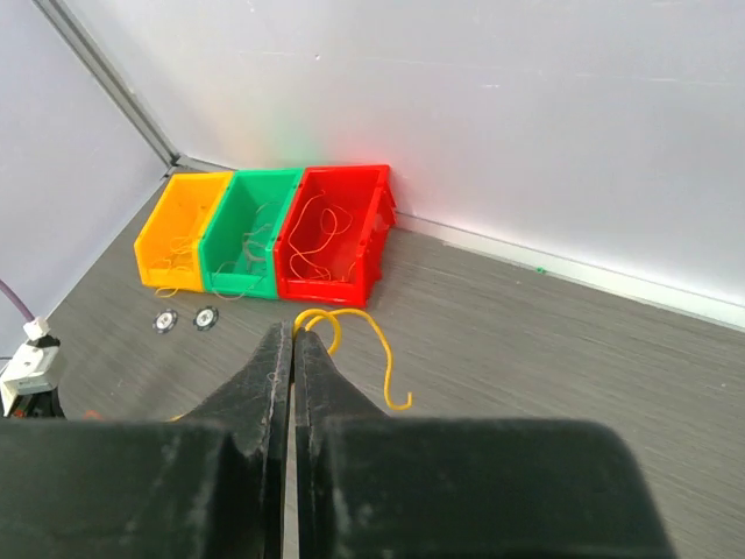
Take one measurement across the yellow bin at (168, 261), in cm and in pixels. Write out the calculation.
True size ~ 18.7 cm
Edge pixels: (163, 286), (192, 173)
Size in the image = sqrt((192 - 163)**2 + (286 - 173)**2) = 117 px
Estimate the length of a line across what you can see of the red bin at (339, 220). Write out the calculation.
True size ~ 18.4 cm
Edge pixels: (326, 302), (342, 166)
Size in the image = sqrt((342 - 326)**2 + (302 - 166)**2) = 137 px
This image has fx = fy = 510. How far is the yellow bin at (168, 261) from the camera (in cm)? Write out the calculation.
Distance = focal length * true size / size in the image = 510 * 18.7 / 117 = 81.5 cm
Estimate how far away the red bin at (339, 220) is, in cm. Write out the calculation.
Distance = focal length * true size / size in the image = 510 * 18.4 / 137 = 68.5 cm
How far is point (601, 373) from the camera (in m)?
0.485
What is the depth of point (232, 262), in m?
0.737
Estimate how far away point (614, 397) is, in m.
0.468
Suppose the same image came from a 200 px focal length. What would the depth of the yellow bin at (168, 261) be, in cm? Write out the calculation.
Distance = focal length * true size / size in the image = 200 * 18.7 / 117 = 32.0 cm
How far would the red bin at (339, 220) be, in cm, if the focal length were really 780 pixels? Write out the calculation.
Distance = focal length * true size / size in the image = 780 * 18.4 / 137 = 104.8 cm
